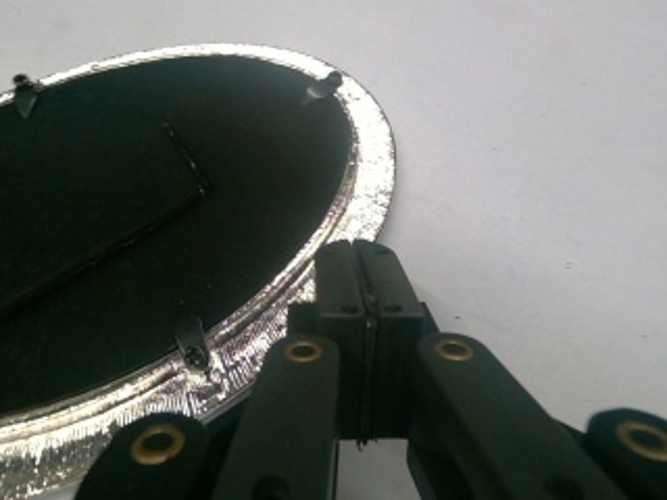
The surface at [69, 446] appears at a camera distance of 2.9 inches.
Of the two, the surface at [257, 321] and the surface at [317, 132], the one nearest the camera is the surface at [257, 321].
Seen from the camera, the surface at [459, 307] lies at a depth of 4.6 inches.
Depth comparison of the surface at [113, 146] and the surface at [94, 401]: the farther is the surface at [113, 146].
